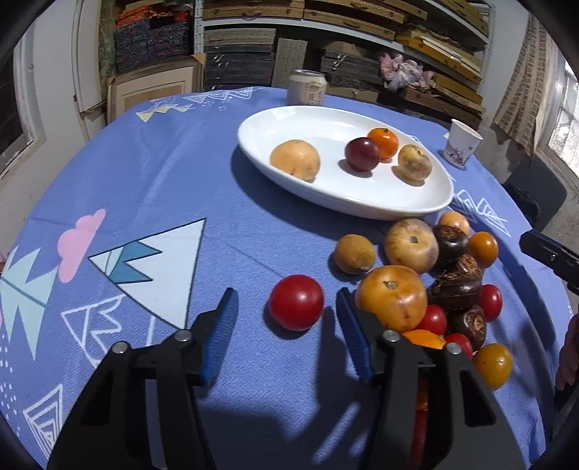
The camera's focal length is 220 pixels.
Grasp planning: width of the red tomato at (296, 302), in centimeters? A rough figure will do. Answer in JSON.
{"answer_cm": 3}
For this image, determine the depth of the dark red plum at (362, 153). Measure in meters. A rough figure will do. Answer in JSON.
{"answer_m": 0.21}
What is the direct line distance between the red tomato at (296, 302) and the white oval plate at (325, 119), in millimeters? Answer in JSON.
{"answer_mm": 297}
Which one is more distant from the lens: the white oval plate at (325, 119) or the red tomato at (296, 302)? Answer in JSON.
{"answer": "white oval plate"}
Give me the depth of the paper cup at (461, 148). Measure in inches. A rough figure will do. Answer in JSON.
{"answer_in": 12}
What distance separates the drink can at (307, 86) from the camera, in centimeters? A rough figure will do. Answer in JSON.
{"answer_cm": 29}
